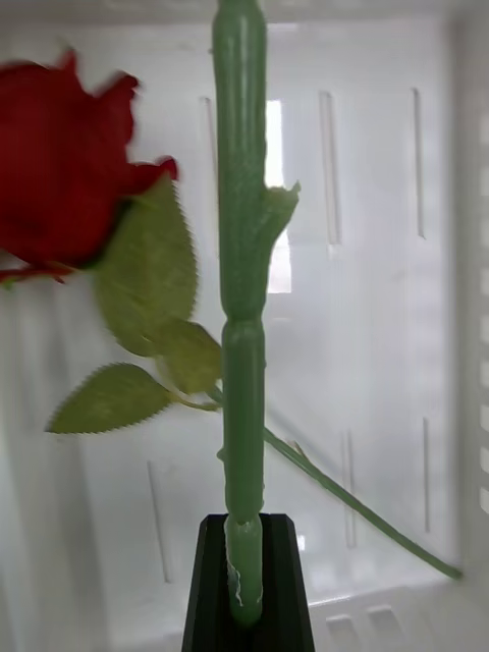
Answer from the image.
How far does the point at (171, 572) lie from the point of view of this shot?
22.1 centimetres
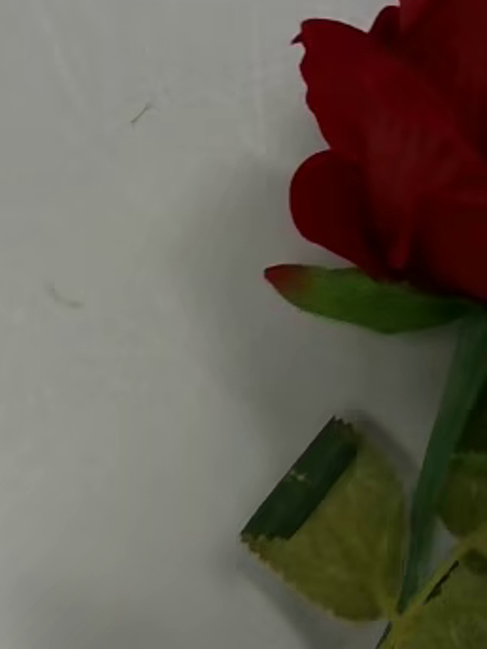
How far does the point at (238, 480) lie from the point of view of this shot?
15.8 centimetres
